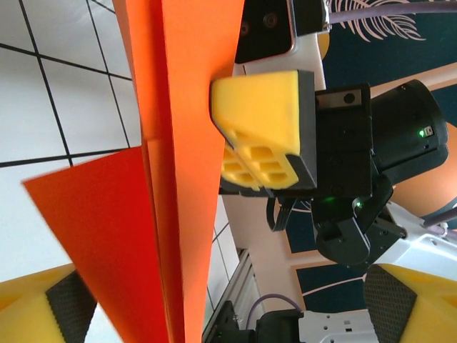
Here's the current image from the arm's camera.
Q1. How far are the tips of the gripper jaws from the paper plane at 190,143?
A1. Around 46 millimeters to the paper plane at 190,143.

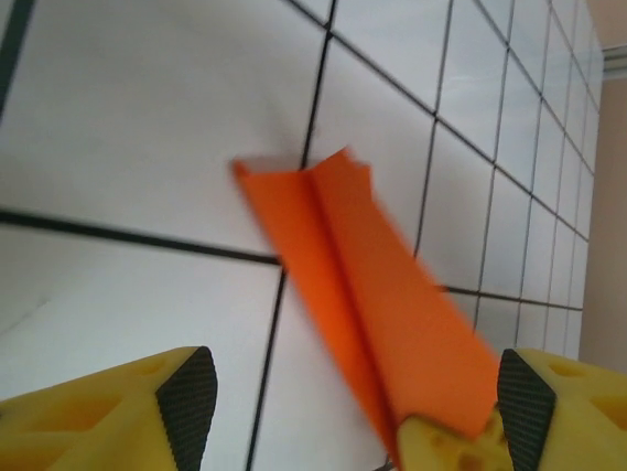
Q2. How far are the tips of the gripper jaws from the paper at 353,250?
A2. Around 79 millimeters to the paper at 353,250.

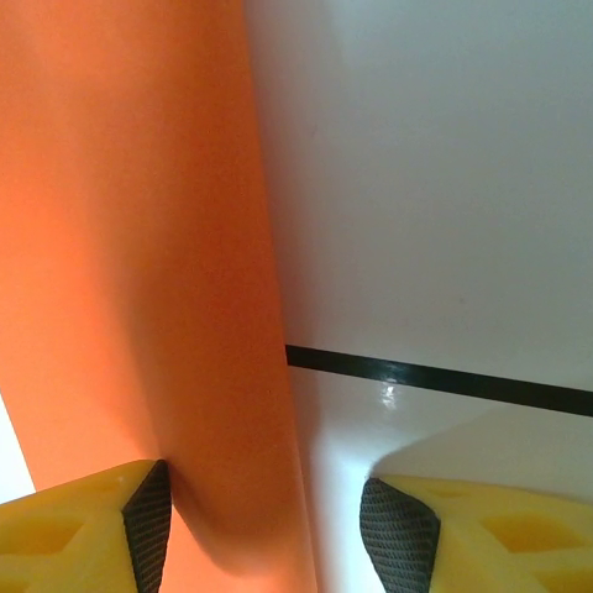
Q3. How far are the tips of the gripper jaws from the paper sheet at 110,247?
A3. Around 54 millimeters to the paper sheet at 110,247.

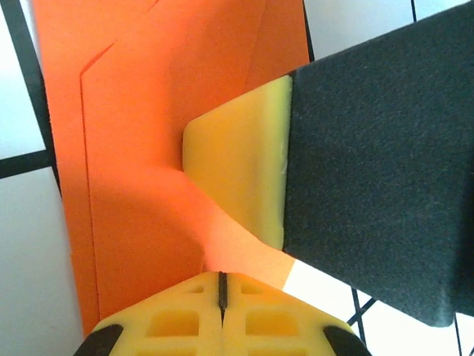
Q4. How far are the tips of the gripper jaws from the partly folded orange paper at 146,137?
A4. Around 49 millimeters to the partly folded orange paper at 146,137.

